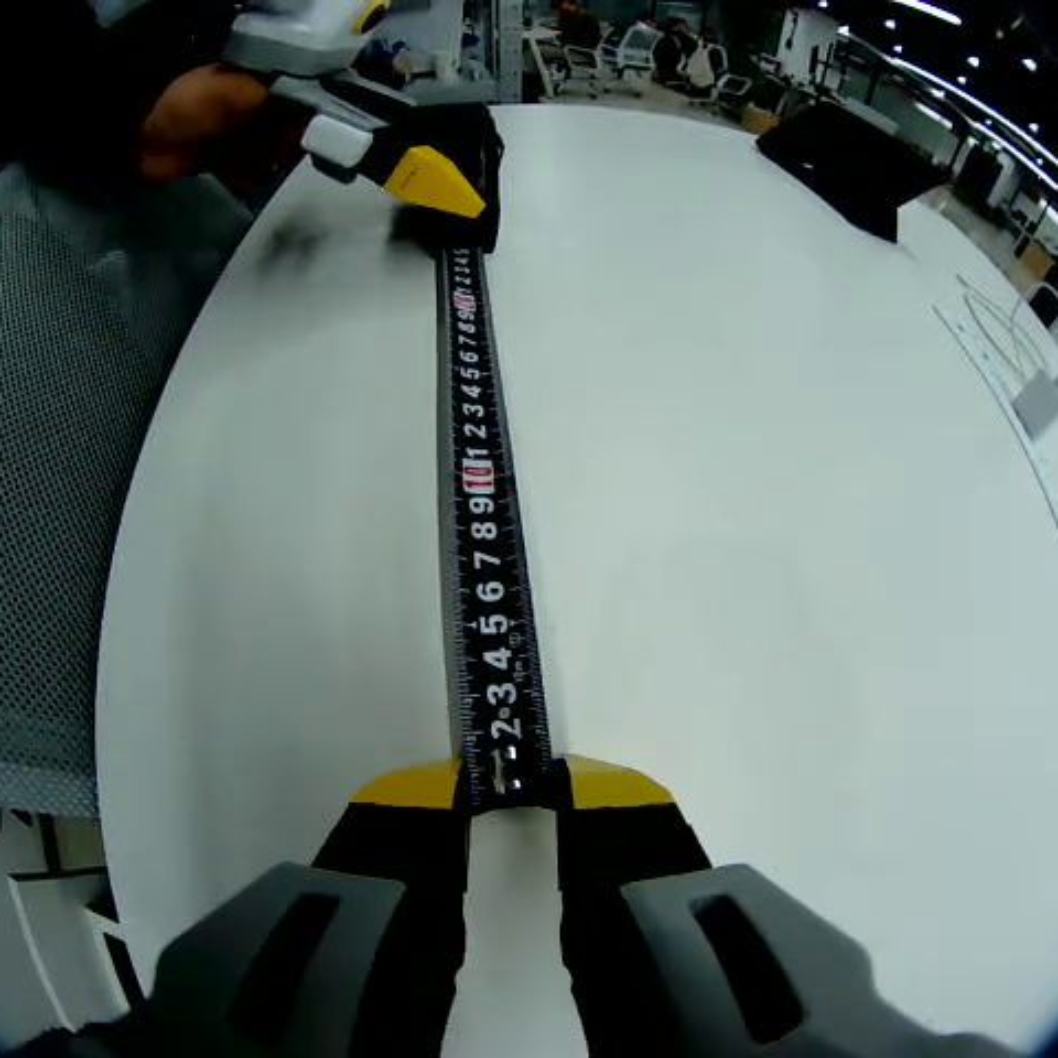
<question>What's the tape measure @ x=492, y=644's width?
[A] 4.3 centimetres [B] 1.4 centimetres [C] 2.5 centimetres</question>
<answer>C</answer>
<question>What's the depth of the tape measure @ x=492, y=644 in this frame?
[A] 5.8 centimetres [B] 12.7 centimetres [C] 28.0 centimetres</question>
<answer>B</answer>
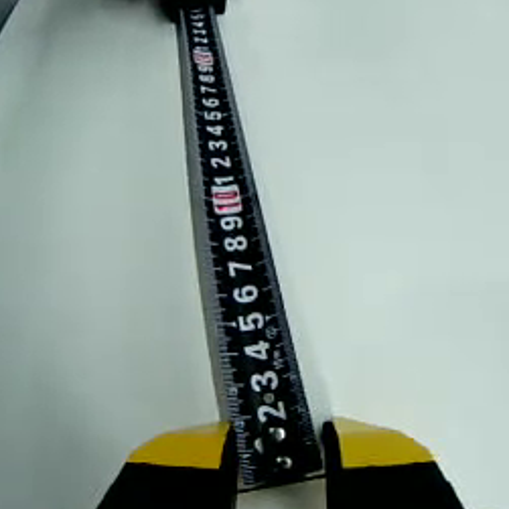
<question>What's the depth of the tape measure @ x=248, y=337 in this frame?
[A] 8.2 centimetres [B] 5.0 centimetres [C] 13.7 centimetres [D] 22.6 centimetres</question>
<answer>C</answer>
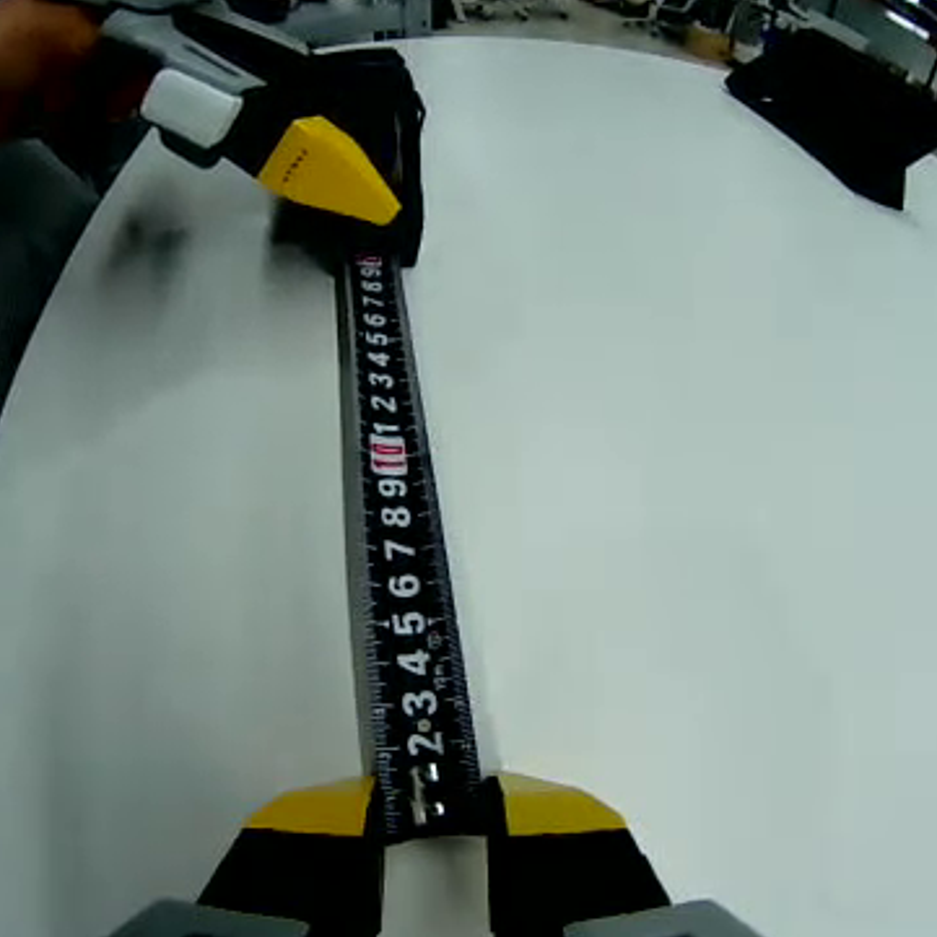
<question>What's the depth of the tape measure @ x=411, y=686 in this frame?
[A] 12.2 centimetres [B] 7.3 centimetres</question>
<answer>A</answer>
